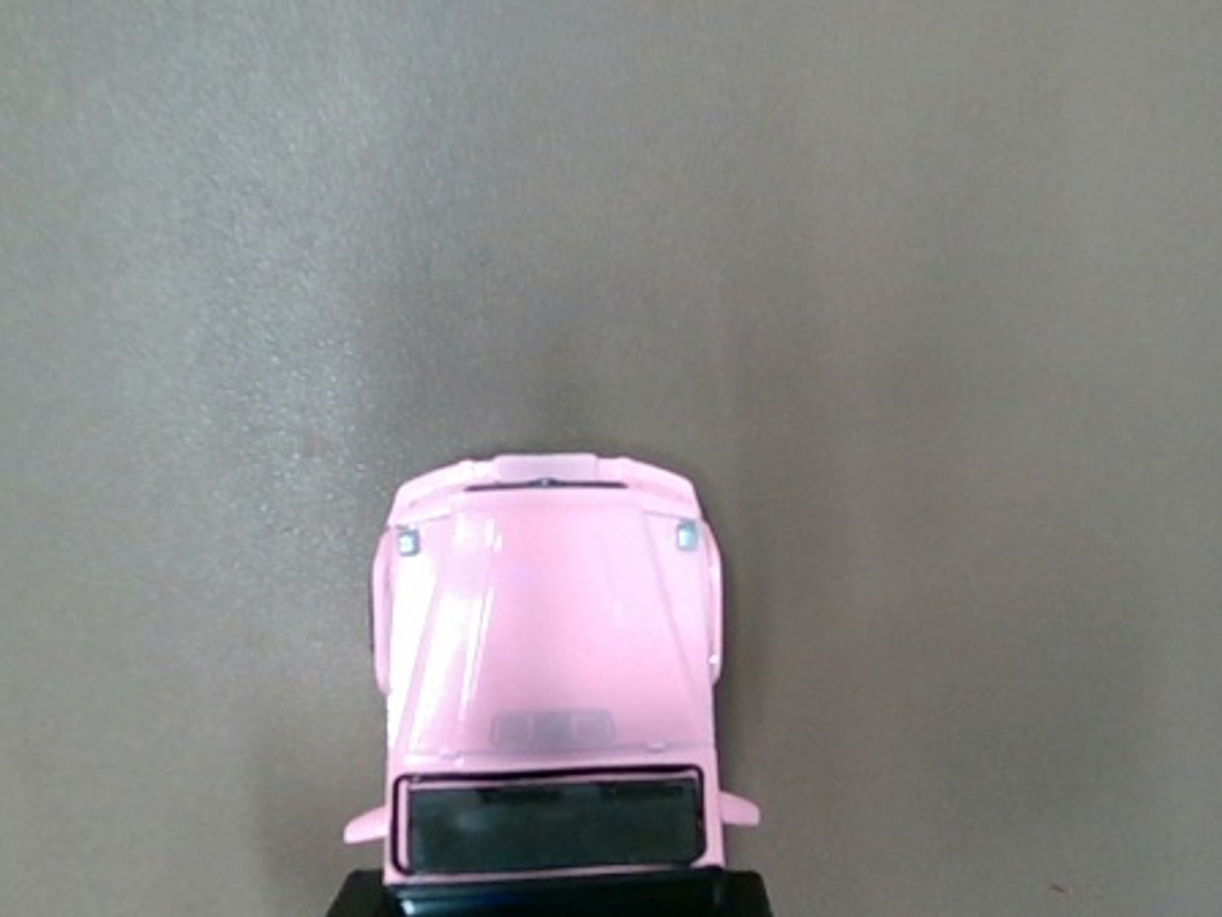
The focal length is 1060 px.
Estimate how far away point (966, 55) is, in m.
0.165
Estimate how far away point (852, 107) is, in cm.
16.5
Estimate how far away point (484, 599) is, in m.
0.143
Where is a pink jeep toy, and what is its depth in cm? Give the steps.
Position in the image: (546, 582)
Edge pixels: (532, 458), (554, 872)
Apparent span = sqrt((554 - 532)^2 + (872 - 458)^2) = 415 px
Actual span ≈ 5.7 cm
Depth = focal length * actual span / apparent span = 1060 * 5.7 / 415 = 14.6 cm
